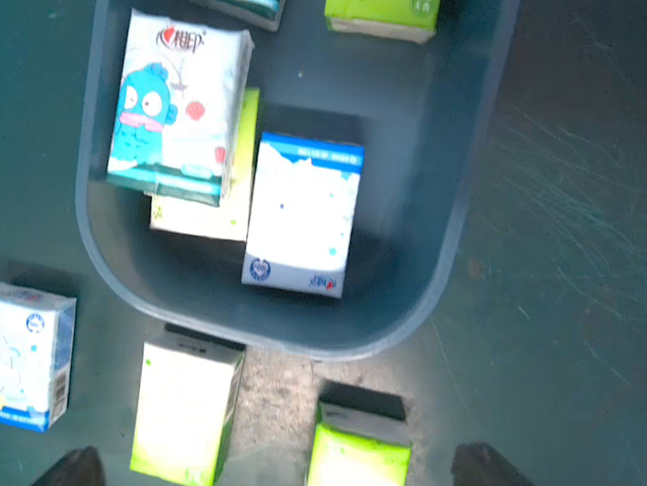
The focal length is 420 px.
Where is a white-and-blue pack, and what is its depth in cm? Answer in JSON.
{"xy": [303, 214], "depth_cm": 21.8}
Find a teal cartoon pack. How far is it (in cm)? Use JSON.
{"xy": [175, 109], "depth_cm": 19.0}
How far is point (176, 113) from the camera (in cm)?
19.0
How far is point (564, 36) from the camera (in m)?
0.219
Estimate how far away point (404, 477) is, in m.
0.230
